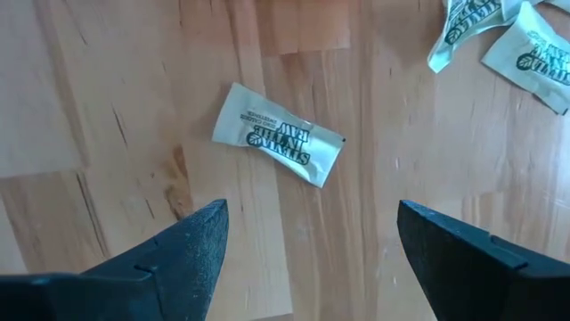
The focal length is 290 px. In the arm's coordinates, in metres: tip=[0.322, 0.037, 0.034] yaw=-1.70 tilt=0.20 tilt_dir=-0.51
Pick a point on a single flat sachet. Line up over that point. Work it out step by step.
Single flat sachet: at (277, 134)
Spot straight below the gripper: (303, 183)
Error right in the image: about -0.014 m
Error up in the image: about 0.025 m
Image right, in the arm's axes = (cos(yaw), sin(yaw)) = (cos(-1.70), sin(-1.70)) = (-0.129, -0.992)
Image up, in the arm's axes = (-sin(yaw), cos(yaw)) = (0.992, -0.129)
Move = error right * image right + error up * image up = -0.014 * (-0.129, -0.992) + 0.025 * (0.992, -0.129) = (0.027, 0.011) m
New position = tip + move = (0.322, 0.037) + (0.027, 0.011) = (0.349, 0.048) m
Length of the move = sqrt(0.027^2 + 0.011^2) = 0.029 m
Lined up before moving (within 0.02 m)? 0.029 >= 0.02, so no
